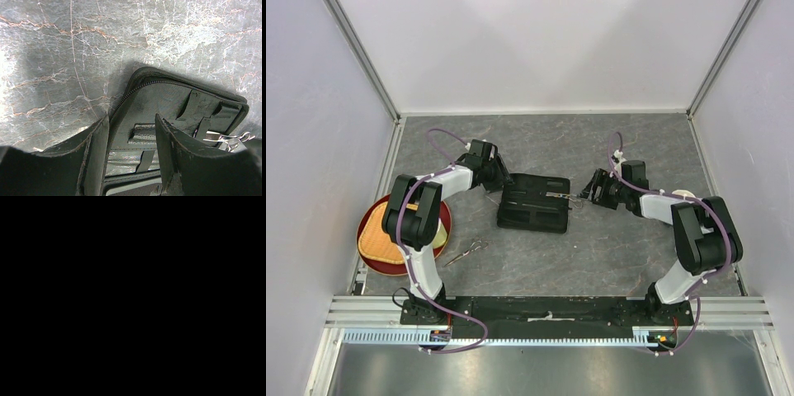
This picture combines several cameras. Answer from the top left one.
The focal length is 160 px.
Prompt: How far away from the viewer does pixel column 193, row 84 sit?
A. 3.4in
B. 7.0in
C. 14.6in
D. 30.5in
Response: B.

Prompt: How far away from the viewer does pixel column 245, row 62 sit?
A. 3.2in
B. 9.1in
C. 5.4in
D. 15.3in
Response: B.

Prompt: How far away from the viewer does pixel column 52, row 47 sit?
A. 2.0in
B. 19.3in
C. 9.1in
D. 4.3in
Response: D.

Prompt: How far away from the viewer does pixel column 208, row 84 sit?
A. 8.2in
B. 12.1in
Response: A.

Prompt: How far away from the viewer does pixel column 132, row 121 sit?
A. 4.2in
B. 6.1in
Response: B.

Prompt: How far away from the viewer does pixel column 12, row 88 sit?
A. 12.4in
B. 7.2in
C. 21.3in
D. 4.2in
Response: D.

